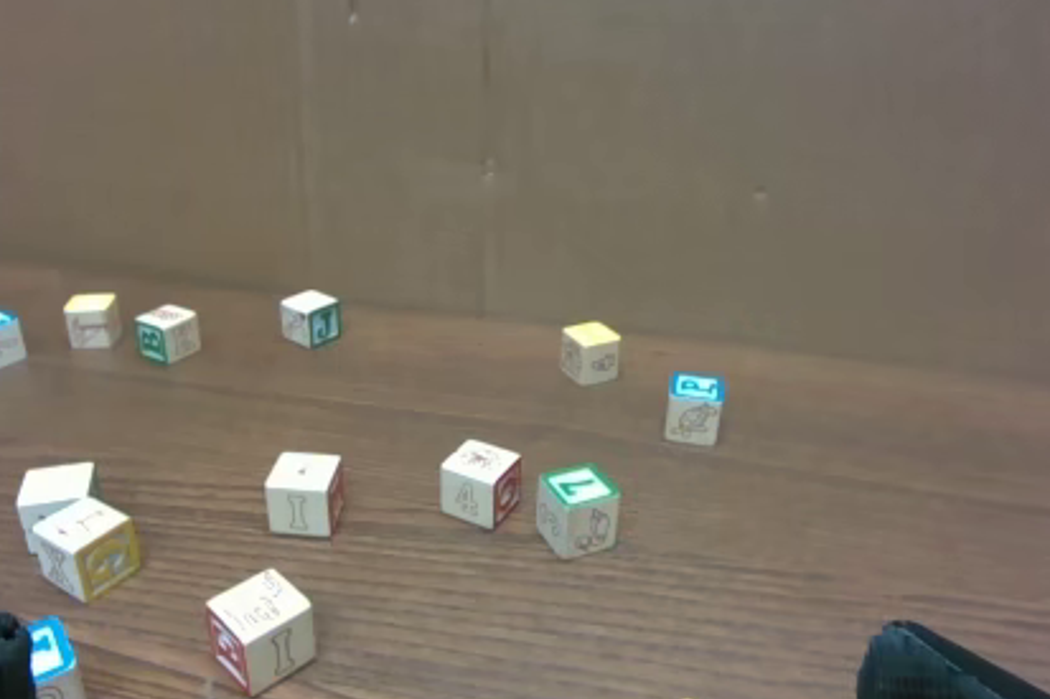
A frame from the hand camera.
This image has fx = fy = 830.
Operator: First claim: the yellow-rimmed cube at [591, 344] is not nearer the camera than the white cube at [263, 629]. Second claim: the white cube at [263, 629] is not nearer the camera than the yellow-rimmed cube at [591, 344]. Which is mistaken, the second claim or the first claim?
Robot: the second claim
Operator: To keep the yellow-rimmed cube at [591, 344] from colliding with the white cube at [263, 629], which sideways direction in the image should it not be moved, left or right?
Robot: left
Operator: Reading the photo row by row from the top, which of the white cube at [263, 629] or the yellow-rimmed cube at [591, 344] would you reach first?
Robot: the yellow-rimmed cube
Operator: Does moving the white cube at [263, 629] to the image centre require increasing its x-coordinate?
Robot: yes
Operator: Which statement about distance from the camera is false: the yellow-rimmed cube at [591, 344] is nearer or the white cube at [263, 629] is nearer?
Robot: the yellow-rimmed cube is nearer
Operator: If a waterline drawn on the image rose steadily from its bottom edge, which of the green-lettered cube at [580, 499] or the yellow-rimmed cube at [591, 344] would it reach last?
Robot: the yellow-rimmed cube
